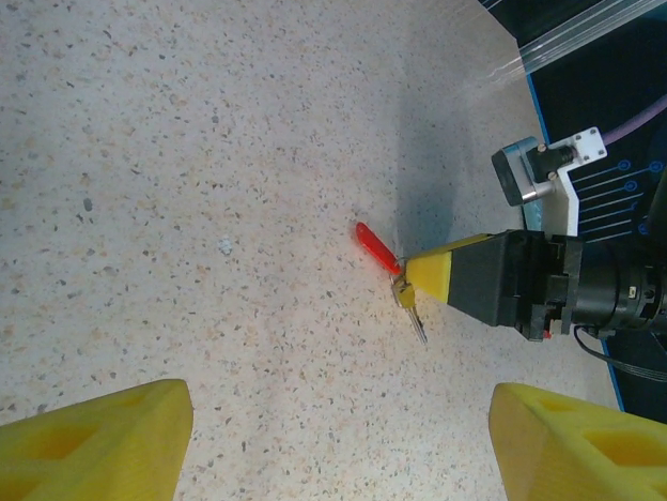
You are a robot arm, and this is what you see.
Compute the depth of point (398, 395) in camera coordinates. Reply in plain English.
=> Point (398, 395) is at a depth of 10.7 inches.
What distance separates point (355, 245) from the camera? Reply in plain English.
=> Seen from the camera, point (355, 245) lies at a depth of 11.1 inches.
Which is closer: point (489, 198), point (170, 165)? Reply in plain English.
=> Of point (489, 198) and point (170, 165), the camera is closer to point (170, 165).
